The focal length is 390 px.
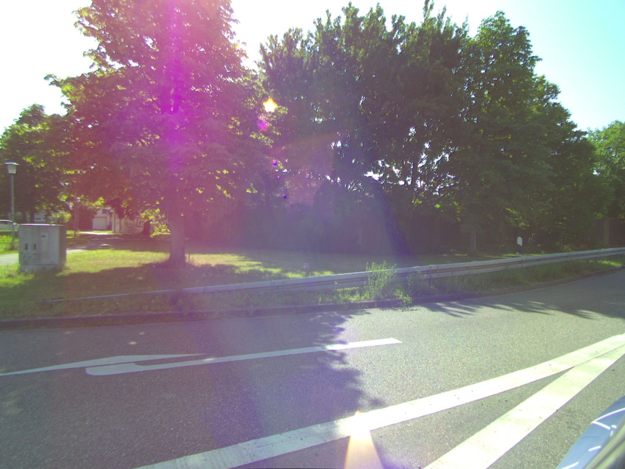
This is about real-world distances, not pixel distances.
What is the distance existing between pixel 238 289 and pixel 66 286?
12.3 feet

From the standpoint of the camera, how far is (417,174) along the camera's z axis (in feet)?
64.9

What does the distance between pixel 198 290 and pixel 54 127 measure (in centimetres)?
589

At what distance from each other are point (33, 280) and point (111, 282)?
1.95 m

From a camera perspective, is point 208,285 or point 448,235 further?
point 448,235

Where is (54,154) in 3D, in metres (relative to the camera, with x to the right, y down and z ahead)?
(-6.95, -2.06, 10.08)

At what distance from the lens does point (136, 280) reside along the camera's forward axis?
8.99 m

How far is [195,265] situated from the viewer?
11.7 m

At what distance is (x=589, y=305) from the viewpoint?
857cm

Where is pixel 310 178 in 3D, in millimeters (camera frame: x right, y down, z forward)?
(-159, -3257, 23358)

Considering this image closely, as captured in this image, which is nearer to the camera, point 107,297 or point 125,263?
point 107,297

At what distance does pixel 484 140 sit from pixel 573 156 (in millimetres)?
10087

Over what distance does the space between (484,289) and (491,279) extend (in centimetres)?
87

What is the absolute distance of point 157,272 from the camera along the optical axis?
33.5 feet

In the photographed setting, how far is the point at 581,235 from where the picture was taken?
27.6 meters

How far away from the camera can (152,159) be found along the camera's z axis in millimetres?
9496

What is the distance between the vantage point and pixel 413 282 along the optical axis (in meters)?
8.86

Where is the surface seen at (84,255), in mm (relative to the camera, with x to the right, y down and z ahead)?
(-8828, 795, 14608)

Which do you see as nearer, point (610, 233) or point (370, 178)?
point (370, 178)

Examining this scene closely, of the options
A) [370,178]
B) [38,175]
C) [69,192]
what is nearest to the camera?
[69,192]

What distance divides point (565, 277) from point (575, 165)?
1753 cm

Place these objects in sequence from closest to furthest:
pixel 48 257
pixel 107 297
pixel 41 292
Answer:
pixel 107 297 → pixel 41 292 → pixel 48 257

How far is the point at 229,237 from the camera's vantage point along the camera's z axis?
88.1 ft
